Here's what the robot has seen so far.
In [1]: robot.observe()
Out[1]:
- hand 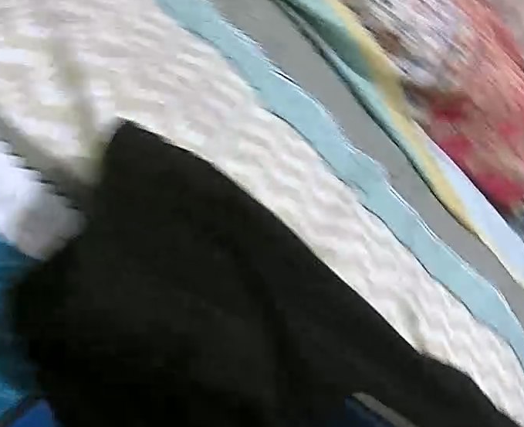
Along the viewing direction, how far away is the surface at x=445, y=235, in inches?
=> 25.4 inches
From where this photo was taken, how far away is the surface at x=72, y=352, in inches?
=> 7.6 inches
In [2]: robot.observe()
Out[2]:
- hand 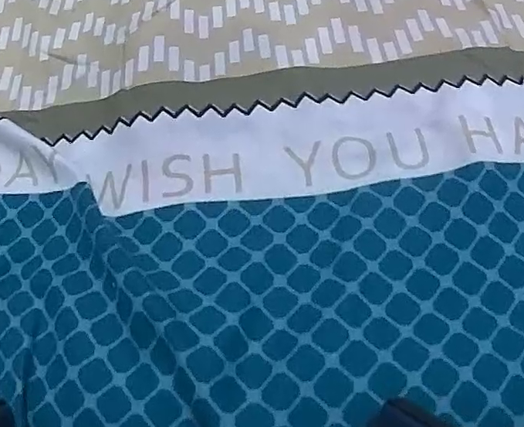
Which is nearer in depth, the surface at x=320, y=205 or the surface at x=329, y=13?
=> the surface at x=320, y=205
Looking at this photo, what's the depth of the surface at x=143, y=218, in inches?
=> 8.3 inches
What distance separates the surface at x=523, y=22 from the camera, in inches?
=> 9.4 inches
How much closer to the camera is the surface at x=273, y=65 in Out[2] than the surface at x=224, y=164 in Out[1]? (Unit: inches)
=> 5.8 inches
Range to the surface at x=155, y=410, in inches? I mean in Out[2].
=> 6.7 inches
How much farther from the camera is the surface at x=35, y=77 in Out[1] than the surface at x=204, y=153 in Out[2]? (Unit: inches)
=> 2.8 inches
